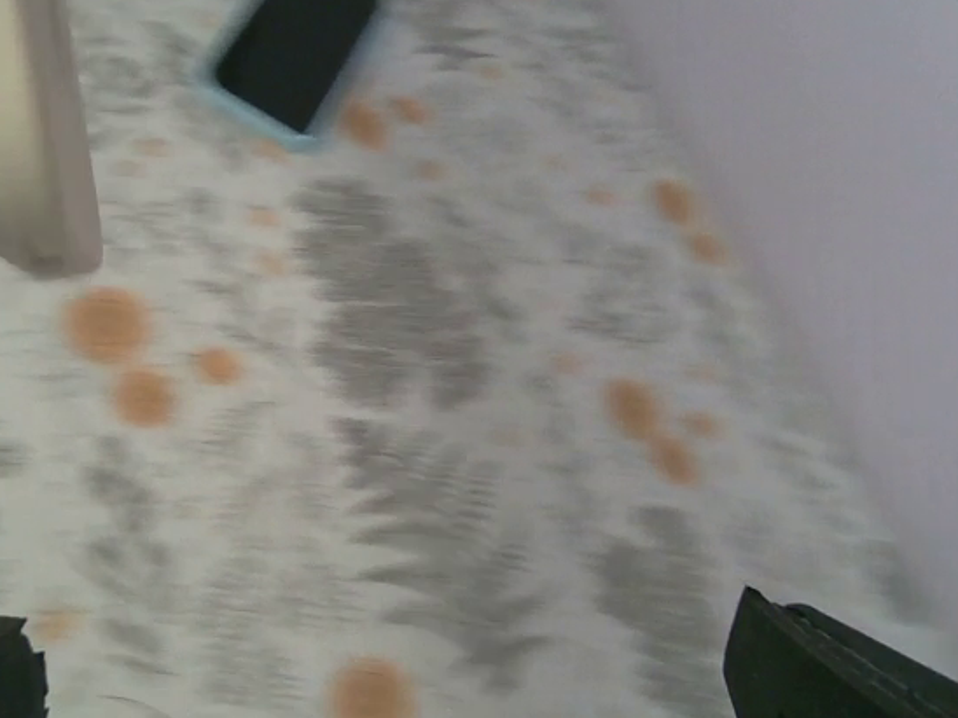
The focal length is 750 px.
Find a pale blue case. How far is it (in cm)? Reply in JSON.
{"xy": [298, 142], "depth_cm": 42.8}
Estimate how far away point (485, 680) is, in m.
0.364
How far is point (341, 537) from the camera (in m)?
0.362
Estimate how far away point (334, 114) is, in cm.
45.4
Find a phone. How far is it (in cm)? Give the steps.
Position in the image: (277, 75)
Edge pixels: (241, 13), (353, 81)
Apparent size = sqrt((353 - 241)^2 + (81 - 13)^2) = 131 px
True size: about 7.6 cm
Depth = focal length * true size / apparent size = 750 * 7.6 / 131 = 43.5 cm
